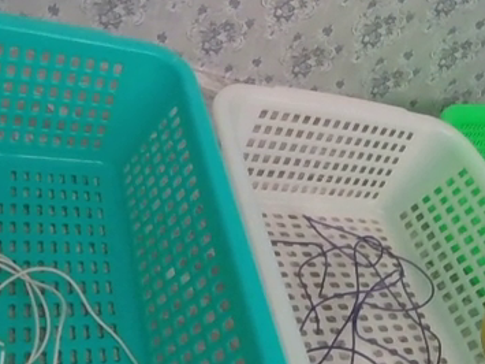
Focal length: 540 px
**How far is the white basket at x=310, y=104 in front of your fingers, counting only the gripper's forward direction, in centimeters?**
32.9 centimeters

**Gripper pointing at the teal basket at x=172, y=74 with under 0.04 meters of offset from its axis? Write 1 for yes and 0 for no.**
0

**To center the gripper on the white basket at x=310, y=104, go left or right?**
right

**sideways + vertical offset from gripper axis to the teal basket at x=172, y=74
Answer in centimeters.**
left 3.0 centimeters and down 7.2 centimeters

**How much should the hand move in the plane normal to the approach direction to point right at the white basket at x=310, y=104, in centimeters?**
right 7.9 centimeters and down 10.8 centimeters

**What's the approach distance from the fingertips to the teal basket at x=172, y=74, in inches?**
11.9 inches

